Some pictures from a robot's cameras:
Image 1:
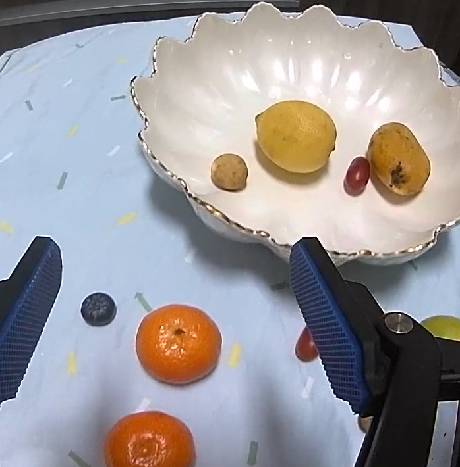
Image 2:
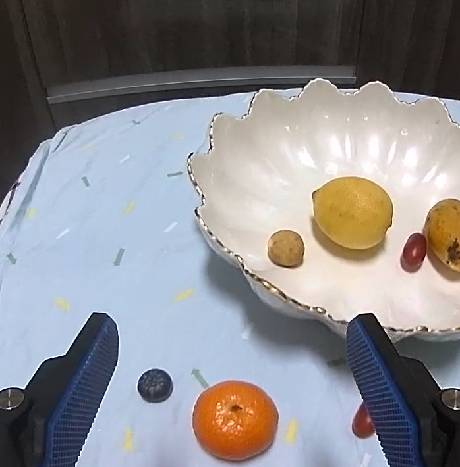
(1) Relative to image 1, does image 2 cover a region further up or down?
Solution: up
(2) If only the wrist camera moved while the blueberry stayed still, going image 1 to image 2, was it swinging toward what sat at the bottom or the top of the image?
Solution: the top
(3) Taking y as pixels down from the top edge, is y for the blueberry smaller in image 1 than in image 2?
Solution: yes
